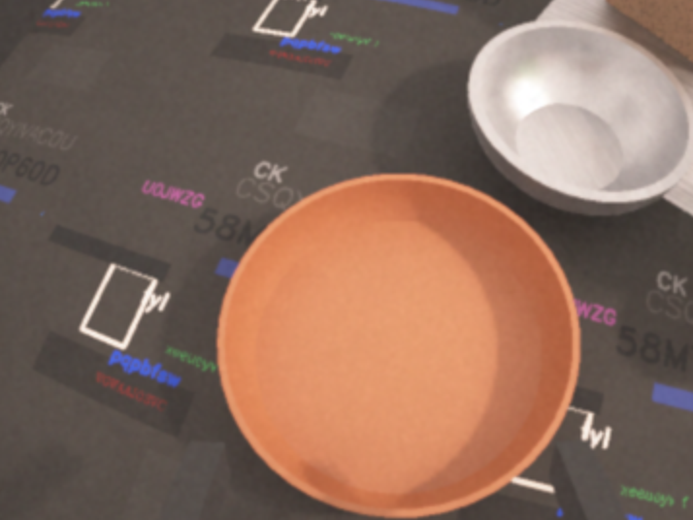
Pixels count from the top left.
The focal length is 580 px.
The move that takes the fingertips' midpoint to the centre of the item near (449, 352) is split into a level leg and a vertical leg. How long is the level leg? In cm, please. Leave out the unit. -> 5
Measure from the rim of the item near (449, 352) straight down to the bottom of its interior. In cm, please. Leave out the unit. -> 2
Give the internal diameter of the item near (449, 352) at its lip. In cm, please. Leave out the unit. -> 12
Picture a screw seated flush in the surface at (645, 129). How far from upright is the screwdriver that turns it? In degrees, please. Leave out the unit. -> 46
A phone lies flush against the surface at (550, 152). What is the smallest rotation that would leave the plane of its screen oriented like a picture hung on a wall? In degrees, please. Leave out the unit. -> 90
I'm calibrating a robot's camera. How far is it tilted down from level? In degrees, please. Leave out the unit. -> 63
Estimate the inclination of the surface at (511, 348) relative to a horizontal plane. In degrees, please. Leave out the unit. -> 0
